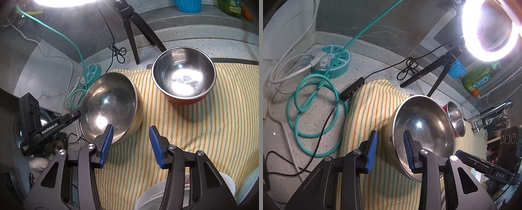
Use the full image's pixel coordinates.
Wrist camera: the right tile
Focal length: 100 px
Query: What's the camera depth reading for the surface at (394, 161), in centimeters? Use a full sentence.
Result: The depth at the surface at (394, 161) is 11.4 centimeters.
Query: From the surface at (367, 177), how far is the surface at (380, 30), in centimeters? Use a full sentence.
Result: The real-world distance between the surface at (367, 177) and the surface at (380, 30) is approximately 35.7 centimeters.
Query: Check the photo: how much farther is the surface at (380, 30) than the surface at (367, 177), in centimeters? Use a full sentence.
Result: How much farther the surface at (380, 30) is than the surface at (367, 177) from the camera: 9.6 centimeters.
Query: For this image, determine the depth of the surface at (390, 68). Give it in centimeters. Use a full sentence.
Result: The range from the camera to the surface at (390, 68) is 32.4 centimeters.
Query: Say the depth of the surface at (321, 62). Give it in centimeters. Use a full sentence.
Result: The surface at (321, 62) appears at a camera distance of 16.2 centimeters.
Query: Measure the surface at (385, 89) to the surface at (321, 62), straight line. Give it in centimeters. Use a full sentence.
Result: Going straight from the surface at (385, 89) to the surface at (321, 62) covers 16.5 centimeters.
